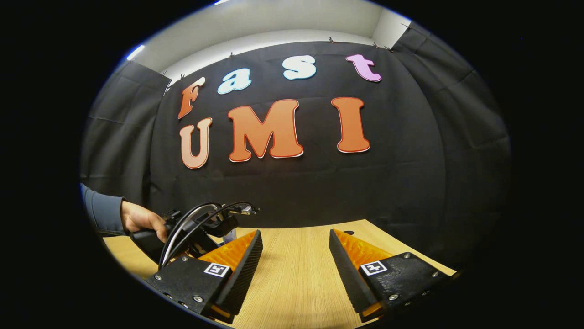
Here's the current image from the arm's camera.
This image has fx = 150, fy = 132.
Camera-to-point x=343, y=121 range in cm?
Maybe 55.4 centimeters.
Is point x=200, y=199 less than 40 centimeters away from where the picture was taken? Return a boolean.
False
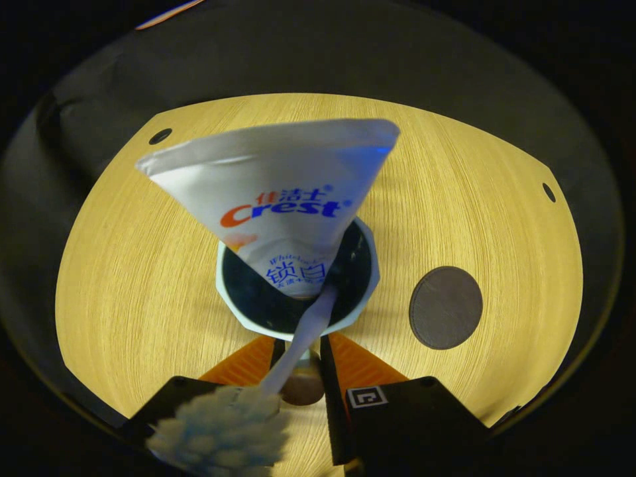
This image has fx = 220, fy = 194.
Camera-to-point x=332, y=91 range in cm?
Maybe 36.9 centimeters.
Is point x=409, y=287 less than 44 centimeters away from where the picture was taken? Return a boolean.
True
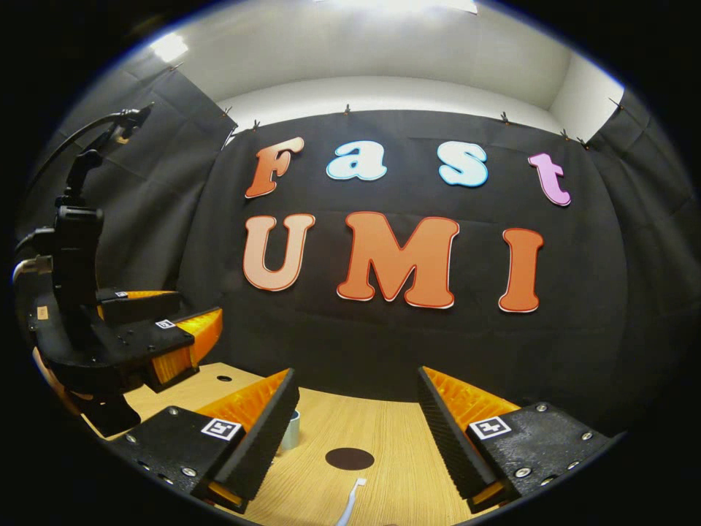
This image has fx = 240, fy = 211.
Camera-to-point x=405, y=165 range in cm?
Maybe 69.5 centimeters.
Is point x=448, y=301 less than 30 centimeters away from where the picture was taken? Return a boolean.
False
